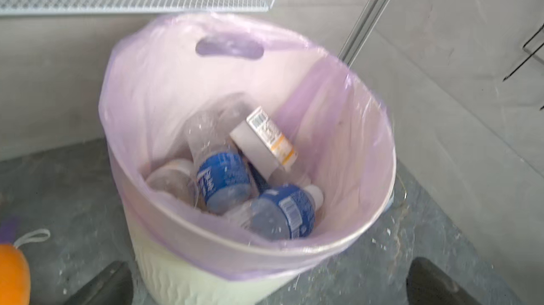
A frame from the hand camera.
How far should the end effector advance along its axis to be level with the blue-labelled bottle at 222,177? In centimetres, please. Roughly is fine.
22

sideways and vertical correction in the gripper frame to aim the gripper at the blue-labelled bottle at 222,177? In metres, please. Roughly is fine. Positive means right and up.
(-0.06, -0.13)

